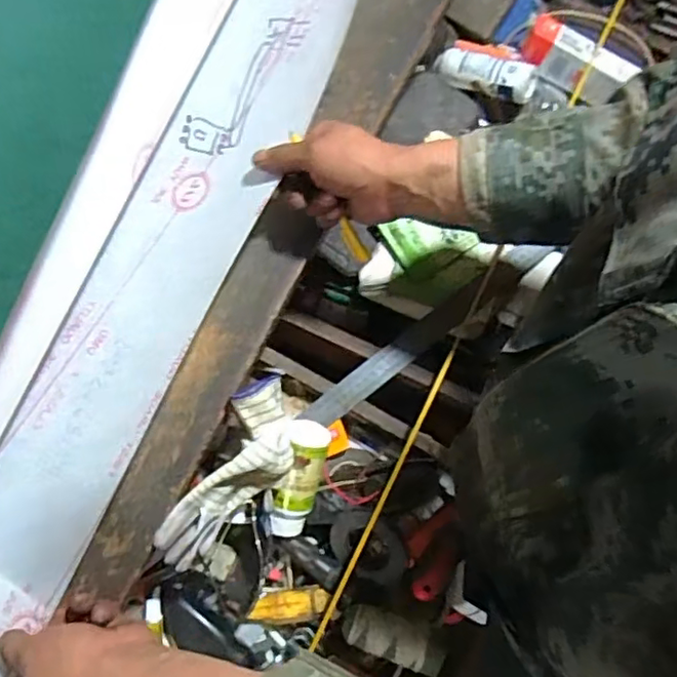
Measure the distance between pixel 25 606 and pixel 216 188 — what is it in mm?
390

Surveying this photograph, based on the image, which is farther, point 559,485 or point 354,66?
point 354,66

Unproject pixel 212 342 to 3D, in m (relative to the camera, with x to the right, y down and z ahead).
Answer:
(-0.115, 0.004, 0.577)

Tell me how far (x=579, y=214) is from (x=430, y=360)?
0.26 m

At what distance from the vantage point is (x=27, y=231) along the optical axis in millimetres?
456

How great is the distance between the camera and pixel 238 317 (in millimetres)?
582

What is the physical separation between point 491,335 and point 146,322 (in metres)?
0.38

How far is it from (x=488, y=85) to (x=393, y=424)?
15.90 inches

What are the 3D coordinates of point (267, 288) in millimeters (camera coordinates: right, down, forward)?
(-67, -46, 592)

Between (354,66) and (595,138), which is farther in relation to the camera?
(354,66)

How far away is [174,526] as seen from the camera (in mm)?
521

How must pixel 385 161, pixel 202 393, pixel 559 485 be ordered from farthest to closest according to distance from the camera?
pixel 202 393, pixel 385 161, pixel 559 485

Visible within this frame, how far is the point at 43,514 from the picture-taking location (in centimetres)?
51.2

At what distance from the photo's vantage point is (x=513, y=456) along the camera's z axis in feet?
1.14

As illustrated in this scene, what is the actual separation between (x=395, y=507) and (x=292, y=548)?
11.7 centimetres

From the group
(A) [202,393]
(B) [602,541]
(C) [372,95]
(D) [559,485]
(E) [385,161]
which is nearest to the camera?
(B) [602,541]

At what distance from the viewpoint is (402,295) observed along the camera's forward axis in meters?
0.69

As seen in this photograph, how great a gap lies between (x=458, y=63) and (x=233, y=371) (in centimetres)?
46.5

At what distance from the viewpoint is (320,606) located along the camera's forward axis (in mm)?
625

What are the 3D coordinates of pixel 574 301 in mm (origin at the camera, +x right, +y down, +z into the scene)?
(131, -20, 354)

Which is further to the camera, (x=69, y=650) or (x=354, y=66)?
(x=354, y=66)

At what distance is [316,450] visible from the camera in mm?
604

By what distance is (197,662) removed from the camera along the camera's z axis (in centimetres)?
41.2
